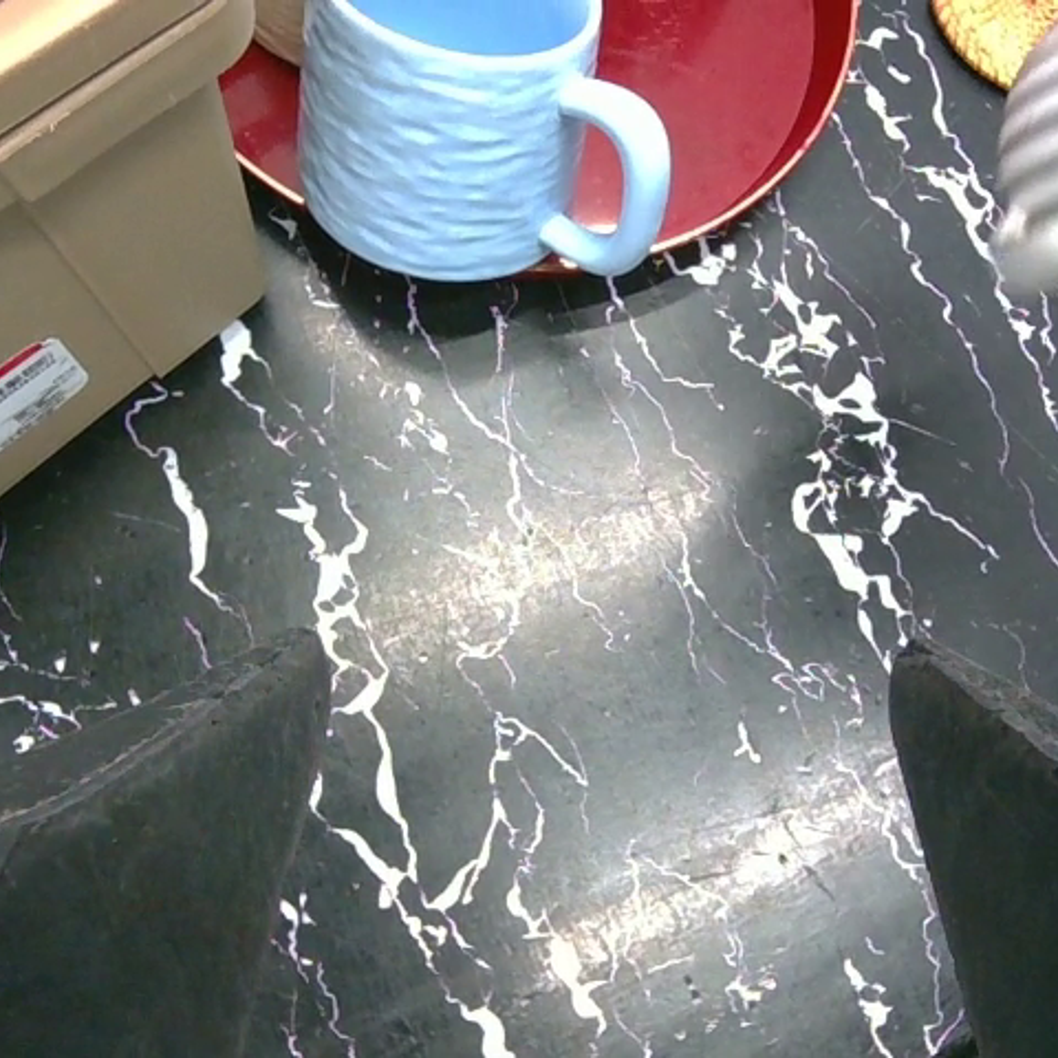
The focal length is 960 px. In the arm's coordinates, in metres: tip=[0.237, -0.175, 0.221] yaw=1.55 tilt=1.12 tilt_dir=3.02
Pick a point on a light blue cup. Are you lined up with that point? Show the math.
Light blue cup: at (455, 93)
Going straight down, the gripper lands at: (504, 715)
Error right in the picture ≈ -0.029 m
Error up in the picture ≈ 0.174 m
Picture right, in the arm's axes = (cos(yaw), sin(yaw)) = (cos(1.55), sin(1.55)) = (0.021, 1.000)
Picture up, in the arm's axes = (-sin(yaw), cos(yaw)) = (-1.000, 0.021)
Move = error right × picture right + error up × picture up = -0.029 × (0.021, 1.000) + 0.174 × (-1.000, 0.021) = (-0.175, -0.025) m
Goal = tip + move = (0.237, -0.175) + (-0.175, -0.025) = (0.062, -0.200) m
Distance to move = √((-0.175)² + (-0.025)²) = 0.177 m
Lined up (within 0.02 m)? 0.177 ≥ 0.02, so no
